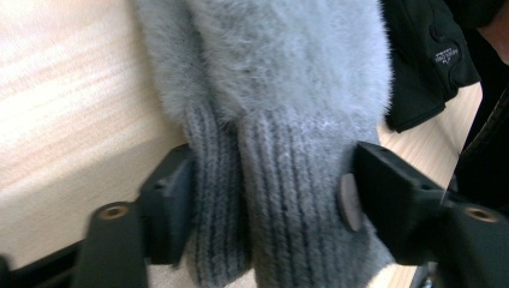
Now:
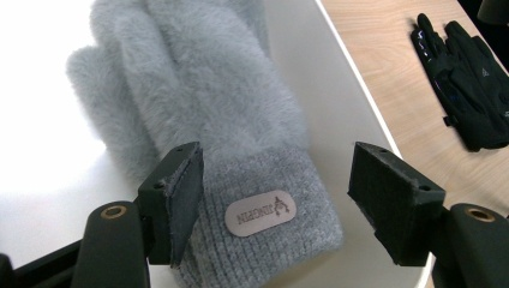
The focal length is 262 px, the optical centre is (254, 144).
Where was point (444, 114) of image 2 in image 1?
hidden
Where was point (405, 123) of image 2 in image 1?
hidden
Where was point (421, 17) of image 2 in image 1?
out of view
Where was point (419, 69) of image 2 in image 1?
out of view
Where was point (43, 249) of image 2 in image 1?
out of view
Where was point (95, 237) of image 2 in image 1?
on the gripper
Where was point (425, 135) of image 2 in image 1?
hidden
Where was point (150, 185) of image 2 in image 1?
on the gripper
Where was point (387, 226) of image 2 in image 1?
on the gripper
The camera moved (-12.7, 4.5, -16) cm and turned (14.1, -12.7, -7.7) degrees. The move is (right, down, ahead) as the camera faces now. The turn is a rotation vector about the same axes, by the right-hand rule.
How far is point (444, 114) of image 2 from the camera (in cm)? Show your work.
Match in image 1: hidden, so can't triangulate
Estimated depth ≈ 34.4 cm
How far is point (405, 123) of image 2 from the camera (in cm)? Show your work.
Match in image 1: hidden, so can't triangulate
Estimated depth ≈ 30.4 cm
